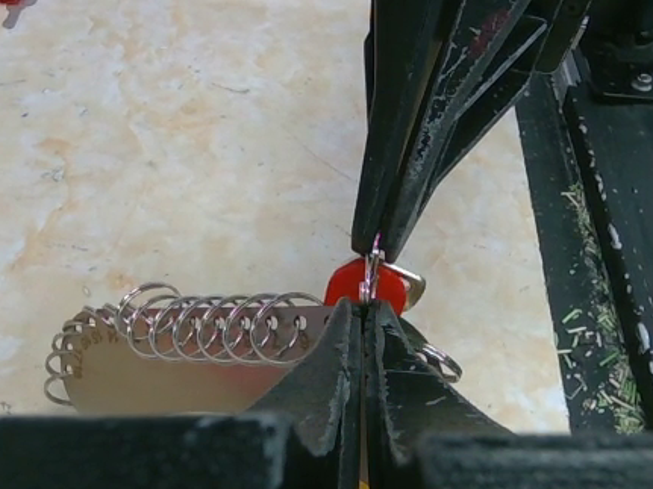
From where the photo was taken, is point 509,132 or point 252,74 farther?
point 252,74

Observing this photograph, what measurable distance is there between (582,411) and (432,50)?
0.201 meters

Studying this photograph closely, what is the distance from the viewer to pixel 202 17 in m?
0.451

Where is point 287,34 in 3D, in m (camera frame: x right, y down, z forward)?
(-0.029, -0.156, 0.440)

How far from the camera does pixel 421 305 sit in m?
0.282

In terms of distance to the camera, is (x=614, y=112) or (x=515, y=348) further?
(x=614, y=112)

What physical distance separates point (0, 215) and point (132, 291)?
0.295 feet

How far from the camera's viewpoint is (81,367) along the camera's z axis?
8.30 inches

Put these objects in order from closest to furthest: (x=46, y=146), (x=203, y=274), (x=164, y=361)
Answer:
(x=164, y=361), (x=203, y=274), (x=46, y=146)

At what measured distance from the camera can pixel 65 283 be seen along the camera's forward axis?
28.5 cm

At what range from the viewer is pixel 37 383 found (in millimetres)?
251

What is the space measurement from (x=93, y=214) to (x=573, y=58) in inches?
13.55

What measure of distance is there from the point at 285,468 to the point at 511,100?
159mm

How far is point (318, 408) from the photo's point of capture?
0.270 feet

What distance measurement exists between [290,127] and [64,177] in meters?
0.131

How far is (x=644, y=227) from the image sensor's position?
31.4 cm

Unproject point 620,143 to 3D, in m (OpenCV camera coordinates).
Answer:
(0.186, -0.064, 0.362)

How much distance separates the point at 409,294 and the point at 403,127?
0.153 ft

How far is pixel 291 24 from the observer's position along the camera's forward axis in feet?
1.473

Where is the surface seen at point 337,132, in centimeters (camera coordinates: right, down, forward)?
(0.7, -6.9, 36.5)

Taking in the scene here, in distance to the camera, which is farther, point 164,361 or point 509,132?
point 509,132

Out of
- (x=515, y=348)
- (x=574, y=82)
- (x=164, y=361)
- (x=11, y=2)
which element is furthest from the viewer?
(x=11, y=2)

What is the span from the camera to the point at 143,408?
198 millimetres
